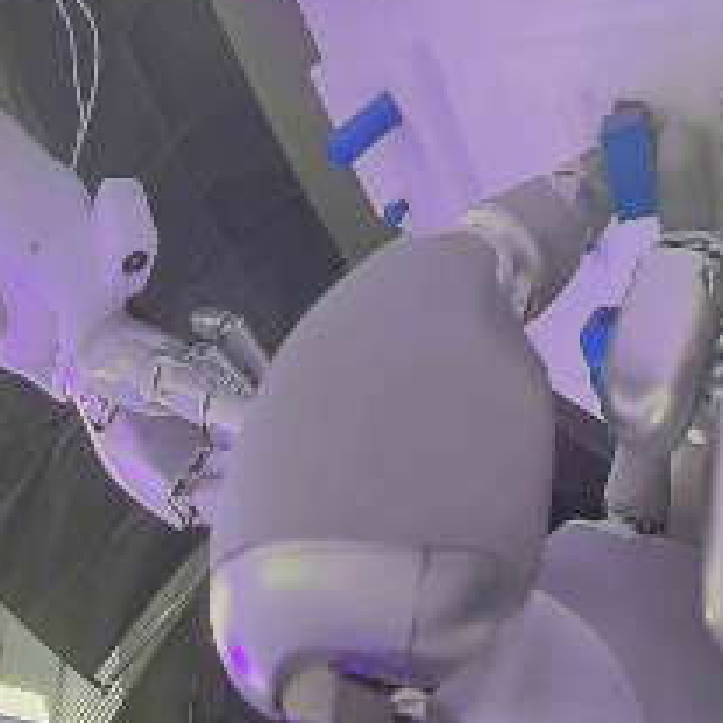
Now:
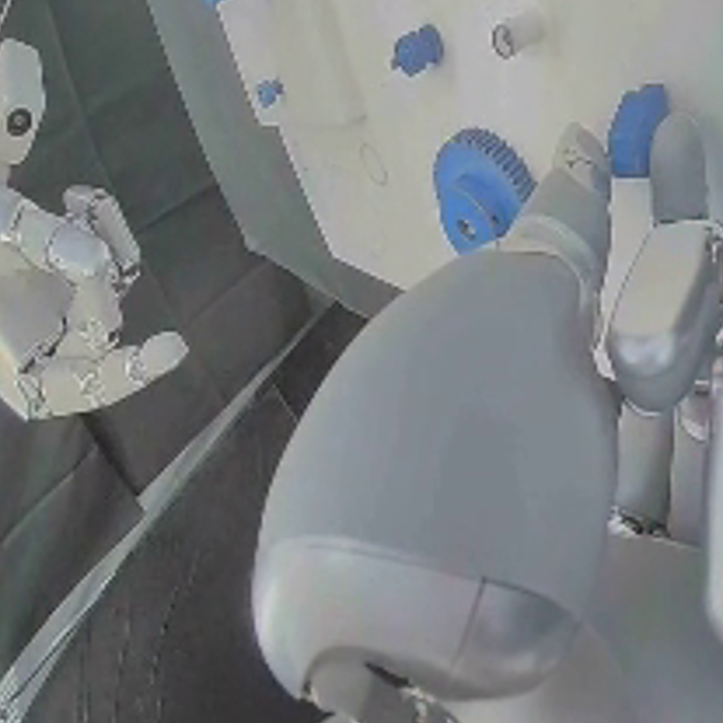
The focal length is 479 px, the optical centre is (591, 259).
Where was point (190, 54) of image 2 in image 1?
[288, 117]
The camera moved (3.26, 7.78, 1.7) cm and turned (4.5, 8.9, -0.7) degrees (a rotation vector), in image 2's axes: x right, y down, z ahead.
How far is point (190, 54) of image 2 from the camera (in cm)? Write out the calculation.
In image 1: (288, 117)
Lens distortion: too large to triangulate
Estimated depth ≈ 37.0 cm
